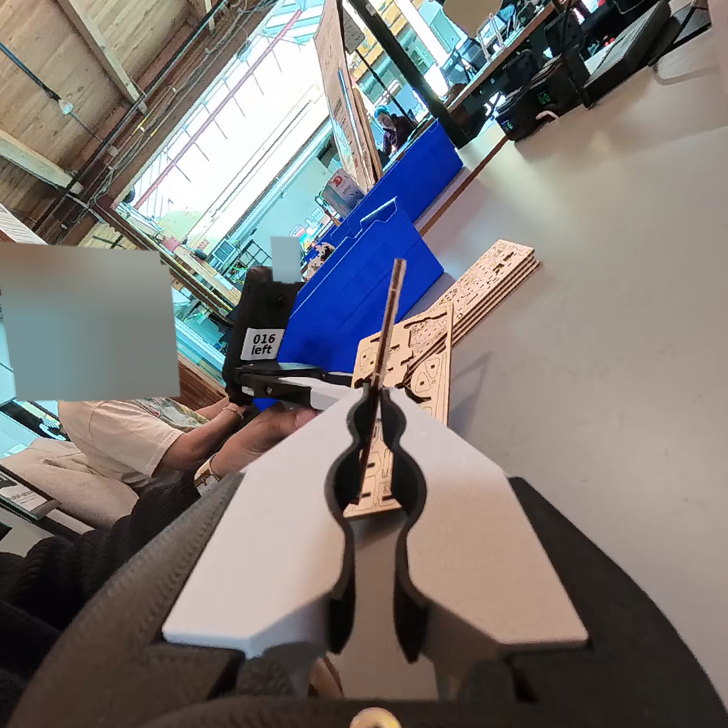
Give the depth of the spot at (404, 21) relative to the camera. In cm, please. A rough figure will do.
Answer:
549cm
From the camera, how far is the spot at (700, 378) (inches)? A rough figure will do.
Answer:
7in
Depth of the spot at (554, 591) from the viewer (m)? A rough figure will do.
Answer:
0.06m
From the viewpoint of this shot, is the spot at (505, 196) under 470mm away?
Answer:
no
